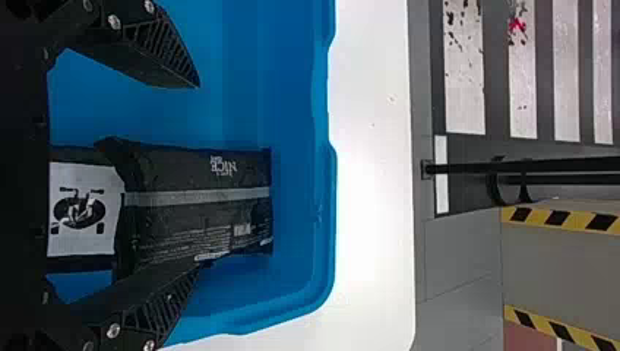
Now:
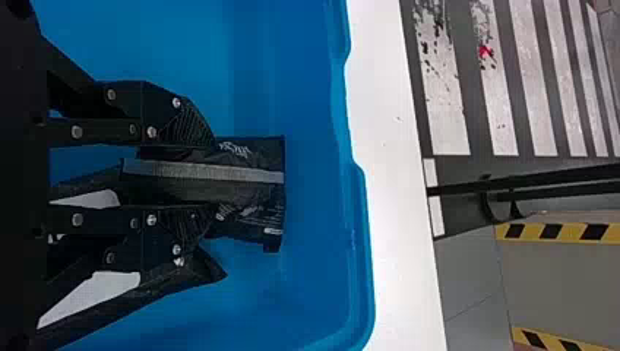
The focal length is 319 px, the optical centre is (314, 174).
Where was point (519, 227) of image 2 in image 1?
[526, 211]
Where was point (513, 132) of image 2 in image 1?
[535, 114]
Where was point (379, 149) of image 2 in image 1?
[368, 130]
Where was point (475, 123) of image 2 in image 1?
[495, 102]
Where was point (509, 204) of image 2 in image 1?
[519, 187]
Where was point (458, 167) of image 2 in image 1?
[470, 146]
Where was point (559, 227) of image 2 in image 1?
[566, 214]
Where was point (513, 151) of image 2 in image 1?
[532, 134]
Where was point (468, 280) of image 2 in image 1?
[467, 258]
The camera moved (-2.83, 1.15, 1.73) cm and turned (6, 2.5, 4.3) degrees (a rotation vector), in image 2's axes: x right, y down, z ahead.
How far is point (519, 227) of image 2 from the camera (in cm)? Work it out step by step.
Match in image 1: (526, 211)
Lens distortion: small
Without the rotation = (526, 211) rotated by (-6, -2.5, -4.3) degrees = (513, 228)
Disparity in x = 513 - 519 = -6 px, too small to triangulate
Depth by eye: about 196.5 cm
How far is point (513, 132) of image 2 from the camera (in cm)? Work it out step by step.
Match in image 1: (535, 114)
Lens distortion: small
Without the rotation = (535, 114) rotated by (-6, -2.5, -4.3) degrees = (508, 134)
Disparity in x = 508 - 513 = -5 px, too small to triangulate
Depth by eye: about 242.2 cm
